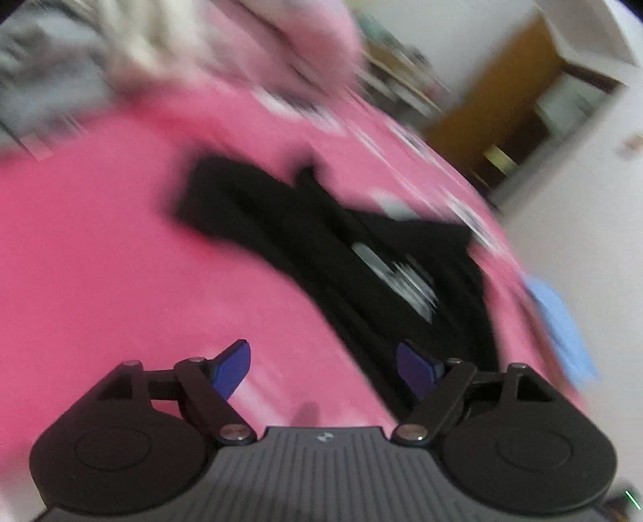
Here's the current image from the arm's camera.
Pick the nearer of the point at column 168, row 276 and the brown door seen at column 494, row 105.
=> Looks like the point at column 168, row 276.
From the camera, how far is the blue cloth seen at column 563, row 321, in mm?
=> Estimated at 562 mm.
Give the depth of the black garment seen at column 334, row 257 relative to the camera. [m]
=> It's roughly 0.297 m from the lens.
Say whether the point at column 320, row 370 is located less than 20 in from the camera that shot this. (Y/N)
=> Y.
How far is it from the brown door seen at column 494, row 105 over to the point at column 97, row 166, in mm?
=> About 2647 mm.
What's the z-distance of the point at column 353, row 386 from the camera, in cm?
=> I'd say 22.9 cm.
